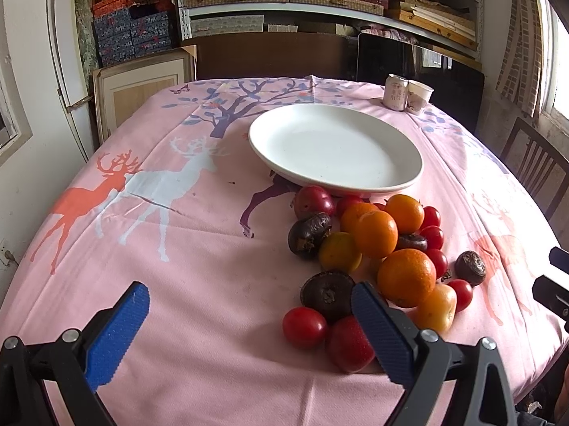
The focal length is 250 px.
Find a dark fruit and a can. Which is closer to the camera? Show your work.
Dark fruit: at (308, 232), depth ~ 19.3 cm
Can: at (397, 90), depth ~ 48.2 cm
Compare the depths: 19.3 < 48.2
Answer: dark fruit
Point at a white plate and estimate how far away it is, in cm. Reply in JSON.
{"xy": [343, 150], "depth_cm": 34.5}
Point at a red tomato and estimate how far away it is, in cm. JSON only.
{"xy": [303, 325], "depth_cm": 14.9}
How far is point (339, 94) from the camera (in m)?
0.574
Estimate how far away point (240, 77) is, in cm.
118.0
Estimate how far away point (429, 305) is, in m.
0.139
